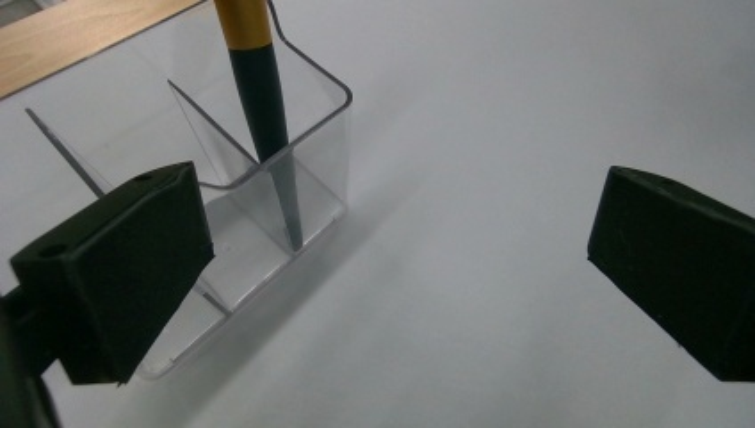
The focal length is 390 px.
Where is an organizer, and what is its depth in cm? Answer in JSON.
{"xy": [138, 111], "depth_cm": 14.5}
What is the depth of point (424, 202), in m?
0.224
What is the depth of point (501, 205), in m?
0.227
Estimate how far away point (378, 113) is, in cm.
25.2
